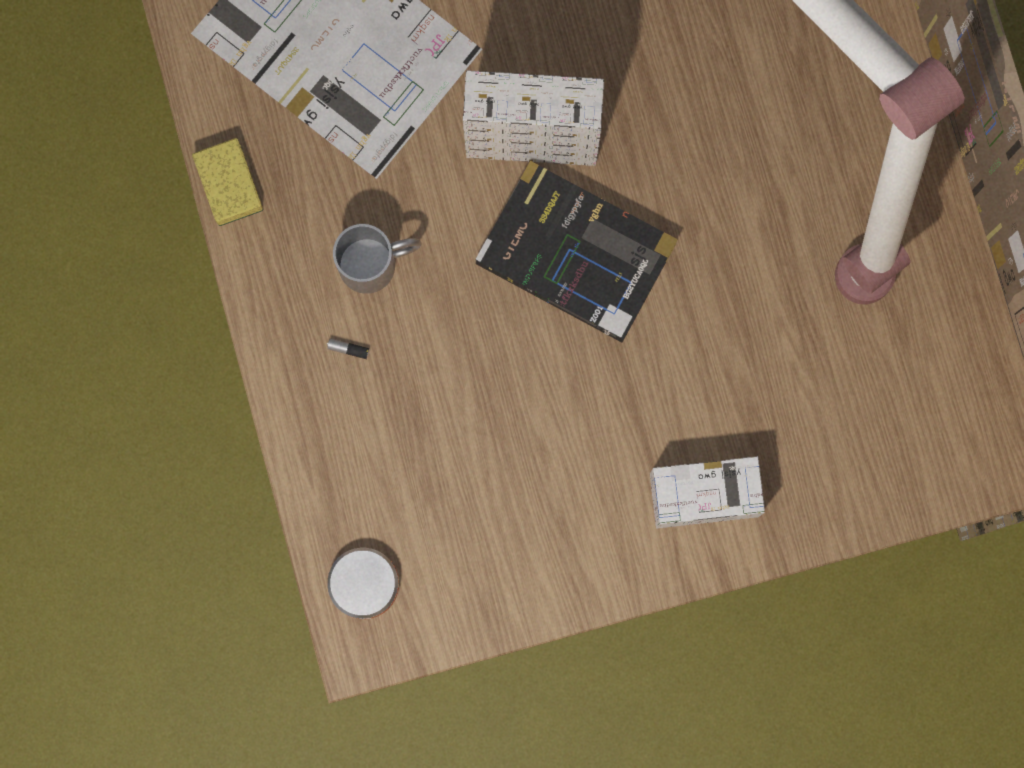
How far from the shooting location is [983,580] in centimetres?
364.0

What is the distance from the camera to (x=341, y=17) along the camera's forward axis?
9.865 ft

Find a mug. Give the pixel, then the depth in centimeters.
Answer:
(368, 257), 296.5 centimeters

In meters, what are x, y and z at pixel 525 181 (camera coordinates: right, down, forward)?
(0.017, -0.248, 2.949)

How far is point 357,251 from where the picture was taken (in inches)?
116.78

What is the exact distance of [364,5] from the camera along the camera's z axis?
9.871ft

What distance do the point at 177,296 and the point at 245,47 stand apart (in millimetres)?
772

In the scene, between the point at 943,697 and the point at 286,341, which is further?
the point at 943,697

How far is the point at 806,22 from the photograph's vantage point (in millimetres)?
3005

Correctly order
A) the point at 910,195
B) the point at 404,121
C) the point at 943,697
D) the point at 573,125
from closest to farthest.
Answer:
1. the point at 910,195
2. the point at 573,125
3. the point at 404,121
4. the point at 943,697

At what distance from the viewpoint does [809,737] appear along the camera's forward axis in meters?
3.611

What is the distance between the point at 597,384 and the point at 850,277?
334mm

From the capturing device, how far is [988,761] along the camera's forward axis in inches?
141.97

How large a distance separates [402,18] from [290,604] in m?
1.029

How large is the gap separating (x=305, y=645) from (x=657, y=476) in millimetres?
957

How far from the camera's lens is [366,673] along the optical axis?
114.40 inches

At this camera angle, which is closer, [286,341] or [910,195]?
[910,195]

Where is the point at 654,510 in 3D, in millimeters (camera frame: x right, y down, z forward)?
(173, 153, 2919)
